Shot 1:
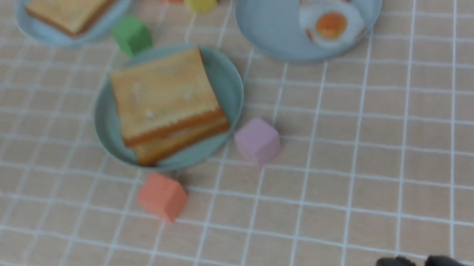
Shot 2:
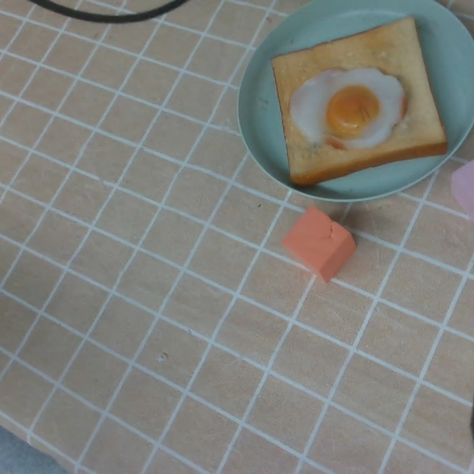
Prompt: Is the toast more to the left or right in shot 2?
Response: right

